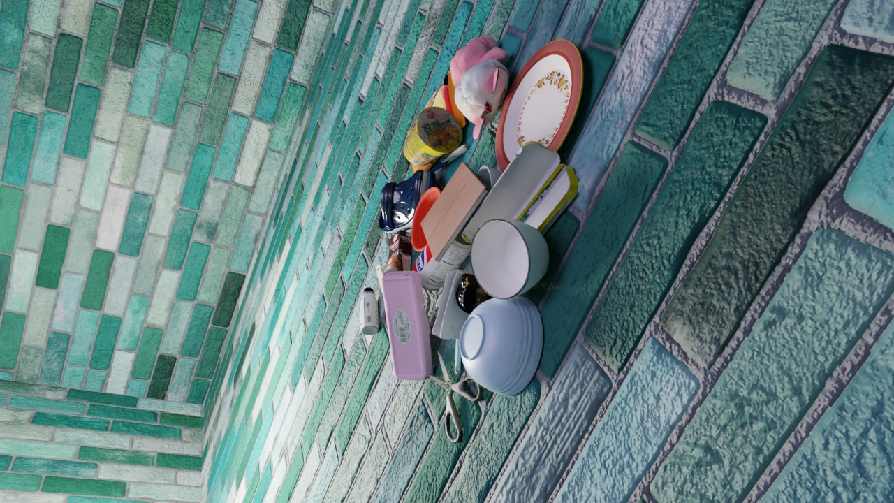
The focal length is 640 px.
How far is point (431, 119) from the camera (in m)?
1.372
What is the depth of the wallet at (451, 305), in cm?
105.5
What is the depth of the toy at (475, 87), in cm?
118.3
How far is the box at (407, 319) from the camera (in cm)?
119.5
